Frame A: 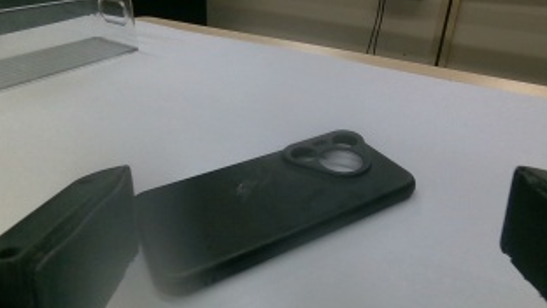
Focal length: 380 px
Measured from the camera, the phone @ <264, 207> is 9 inches away.
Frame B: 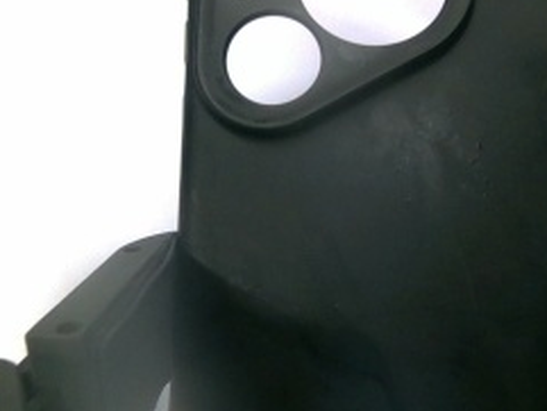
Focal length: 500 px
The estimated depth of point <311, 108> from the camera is 3 inches.
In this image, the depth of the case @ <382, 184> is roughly 3 inches.
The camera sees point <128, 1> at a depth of 8 inches.
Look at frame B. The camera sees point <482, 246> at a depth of 3 inches.
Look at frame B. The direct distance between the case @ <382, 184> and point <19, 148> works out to 6 inches.
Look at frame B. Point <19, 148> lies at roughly 7 inches from the camera.
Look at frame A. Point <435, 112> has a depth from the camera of 14 inches.
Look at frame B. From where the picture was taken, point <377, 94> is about 3 inches away.
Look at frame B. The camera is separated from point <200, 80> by 3 inches.
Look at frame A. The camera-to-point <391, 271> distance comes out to 8 inches.
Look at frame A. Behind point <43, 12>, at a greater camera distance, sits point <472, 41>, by 40 inches.
